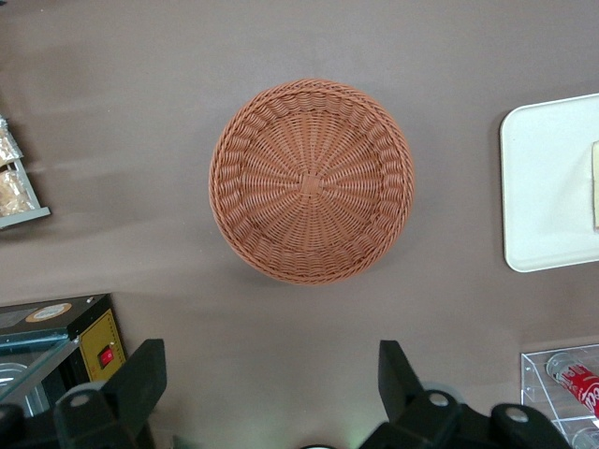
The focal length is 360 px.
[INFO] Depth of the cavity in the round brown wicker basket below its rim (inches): 1.8
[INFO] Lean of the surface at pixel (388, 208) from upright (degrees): 33
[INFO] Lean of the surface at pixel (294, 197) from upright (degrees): 89
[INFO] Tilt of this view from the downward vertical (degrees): 13
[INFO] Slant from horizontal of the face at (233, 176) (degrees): 55
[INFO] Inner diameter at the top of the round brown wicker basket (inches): 10.8
